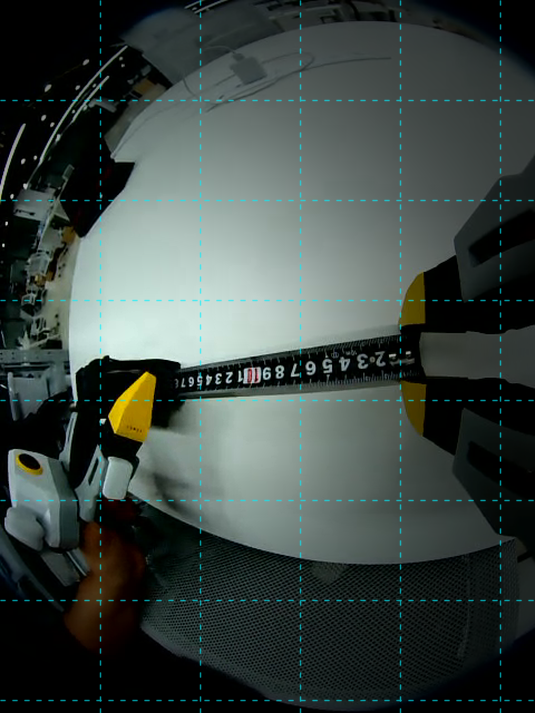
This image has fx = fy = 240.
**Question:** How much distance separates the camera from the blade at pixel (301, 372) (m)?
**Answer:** 0.127m

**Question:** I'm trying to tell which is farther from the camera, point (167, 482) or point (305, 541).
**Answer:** point (167, 482)

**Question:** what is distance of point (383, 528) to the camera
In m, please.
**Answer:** 0.125m

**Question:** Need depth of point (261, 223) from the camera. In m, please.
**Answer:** 0.162m

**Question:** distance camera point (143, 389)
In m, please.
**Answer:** 0.146m

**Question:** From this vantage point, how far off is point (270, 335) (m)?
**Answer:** 0.159m

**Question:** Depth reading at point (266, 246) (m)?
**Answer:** 0.160m

